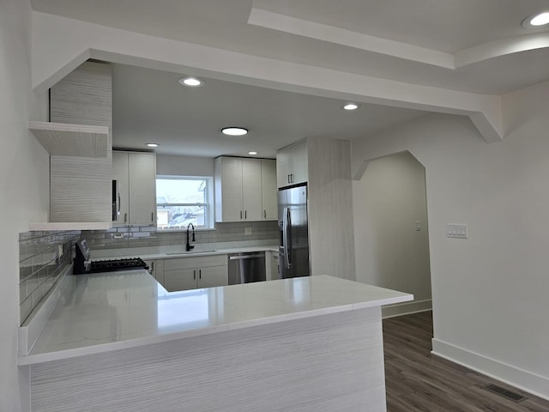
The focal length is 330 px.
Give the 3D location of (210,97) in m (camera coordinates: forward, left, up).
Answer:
(2.64, 0.50, 0.86)

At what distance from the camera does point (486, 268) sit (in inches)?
113

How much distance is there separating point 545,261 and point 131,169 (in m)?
4.50

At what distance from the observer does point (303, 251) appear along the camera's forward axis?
13.9 ft

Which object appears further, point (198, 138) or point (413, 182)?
point (413, 182)

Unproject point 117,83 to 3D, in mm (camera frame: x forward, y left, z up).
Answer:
(2352, 1105, 858)

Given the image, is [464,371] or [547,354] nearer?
[547,354]

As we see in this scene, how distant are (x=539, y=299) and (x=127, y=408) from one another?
111 inches

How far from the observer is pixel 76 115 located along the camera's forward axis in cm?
180

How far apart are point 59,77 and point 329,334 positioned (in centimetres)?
177

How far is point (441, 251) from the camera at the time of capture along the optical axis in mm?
3289

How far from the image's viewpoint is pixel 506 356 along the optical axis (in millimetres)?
2736

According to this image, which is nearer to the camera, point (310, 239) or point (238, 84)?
point (238, 84)

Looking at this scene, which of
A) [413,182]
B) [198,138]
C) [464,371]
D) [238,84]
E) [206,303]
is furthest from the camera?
[413,182]

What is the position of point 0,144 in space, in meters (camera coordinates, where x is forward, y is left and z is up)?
(0.92, 0.75, 0.17)

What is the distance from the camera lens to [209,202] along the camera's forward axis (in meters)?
5.42

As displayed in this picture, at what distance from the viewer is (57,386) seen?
4.08ft

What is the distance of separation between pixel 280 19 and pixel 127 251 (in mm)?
4048

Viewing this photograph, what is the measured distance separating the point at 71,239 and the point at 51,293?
1.35 m

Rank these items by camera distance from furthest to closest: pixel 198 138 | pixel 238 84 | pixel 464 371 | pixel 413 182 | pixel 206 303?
pixel 413 182
pixel 198 138
pixel 464 371
pixel 238 84
pixel 206 303

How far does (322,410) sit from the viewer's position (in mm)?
1719

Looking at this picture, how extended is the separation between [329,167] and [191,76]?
2473mm

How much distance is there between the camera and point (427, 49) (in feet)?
6.69
